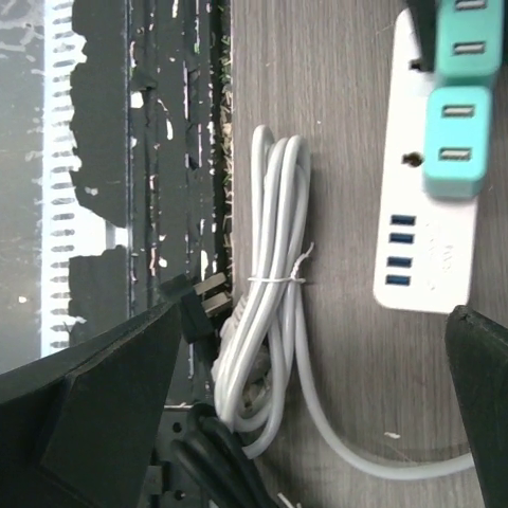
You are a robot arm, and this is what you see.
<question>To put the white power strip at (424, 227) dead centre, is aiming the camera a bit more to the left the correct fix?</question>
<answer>No</answer>
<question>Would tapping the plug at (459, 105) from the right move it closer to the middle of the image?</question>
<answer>Yes</answer>
